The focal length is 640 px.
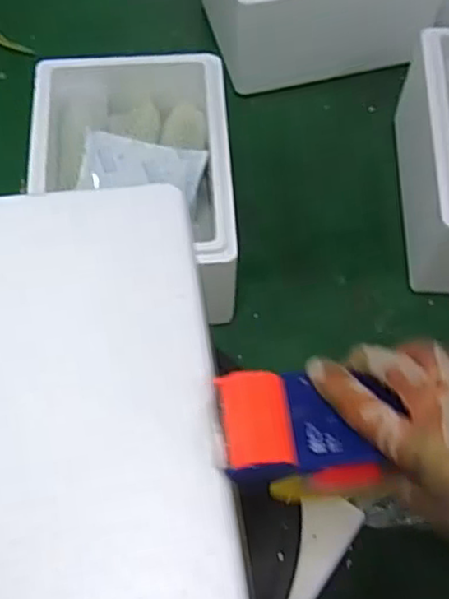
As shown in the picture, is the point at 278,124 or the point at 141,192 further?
the point at 278,124

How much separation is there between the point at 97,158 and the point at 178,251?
0.488m

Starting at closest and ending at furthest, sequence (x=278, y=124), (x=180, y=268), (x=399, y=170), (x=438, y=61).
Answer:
(x=180, y=268)
(x=438, y=61)
(x=399, y=170)
(x=278, y=124)

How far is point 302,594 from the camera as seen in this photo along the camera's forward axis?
51.7cm

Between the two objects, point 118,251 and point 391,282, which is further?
point 391,282

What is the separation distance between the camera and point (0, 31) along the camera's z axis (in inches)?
48.01

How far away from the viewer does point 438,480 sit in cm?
33.3

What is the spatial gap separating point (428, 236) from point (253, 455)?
61.2cm

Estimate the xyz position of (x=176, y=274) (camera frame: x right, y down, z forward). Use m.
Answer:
(-0.030, -0.014, 0.408)

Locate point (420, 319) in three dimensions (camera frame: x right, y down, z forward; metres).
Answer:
(0.284, 0.032, 0.921)

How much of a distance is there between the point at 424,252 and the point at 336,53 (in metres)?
0.436

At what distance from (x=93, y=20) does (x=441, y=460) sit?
3.764 feet

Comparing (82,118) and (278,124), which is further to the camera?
(278,124)

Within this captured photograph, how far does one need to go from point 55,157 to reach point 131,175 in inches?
4.49

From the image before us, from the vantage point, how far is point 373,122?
43.87 inches

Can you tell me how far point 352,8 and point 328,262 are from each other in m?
0.441

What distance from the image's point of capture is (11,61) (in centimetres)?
118.0

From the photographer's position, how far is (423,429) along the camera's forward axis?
337mm

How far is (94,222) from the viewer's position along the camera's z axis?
1.375 ft

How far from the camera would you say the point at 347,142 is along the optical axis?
1.120 meters

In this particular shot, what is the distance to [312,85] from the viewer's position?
3.876 ft

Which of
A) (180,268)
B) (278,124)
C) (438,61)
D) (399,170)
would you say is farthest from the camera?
(278,124)

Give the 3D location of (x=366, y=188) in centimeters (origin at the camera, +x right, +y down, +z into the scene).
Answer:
(23.4, -17.8, 107.1)
